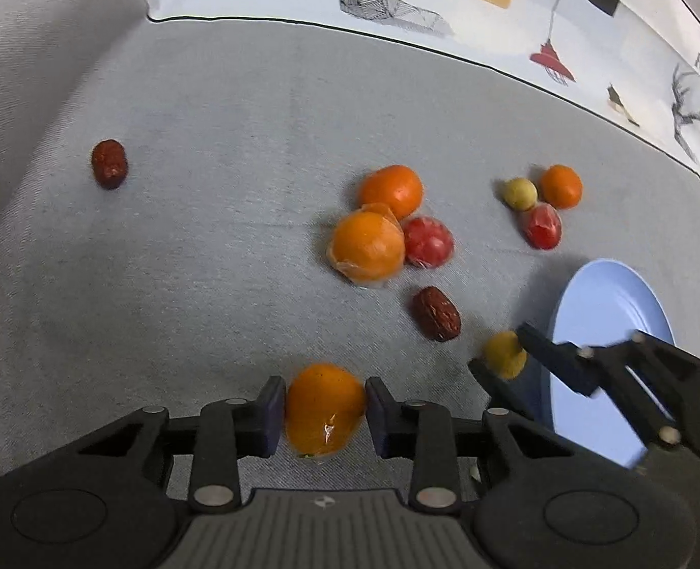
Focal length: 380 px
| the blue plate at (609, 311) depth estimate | 26.4 cm |
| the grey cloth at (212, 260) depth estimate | 19.6 cm |
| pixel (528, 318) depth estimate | 24.5 cm |
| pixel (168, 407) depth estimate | 16.6 cm |
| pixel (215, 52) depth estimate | 24.5 cm |
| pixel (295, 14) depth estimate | 28.2 cm |
